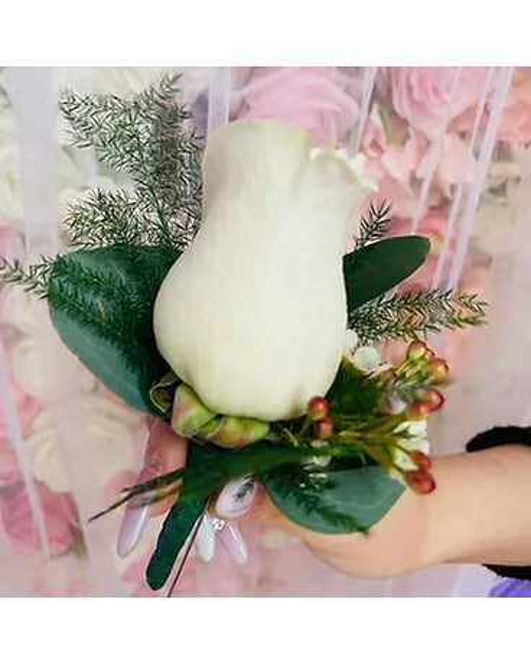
Judging by the image, how wide do you think the green leaf at (111,315) is?
Somewhere near 0.022 metres.
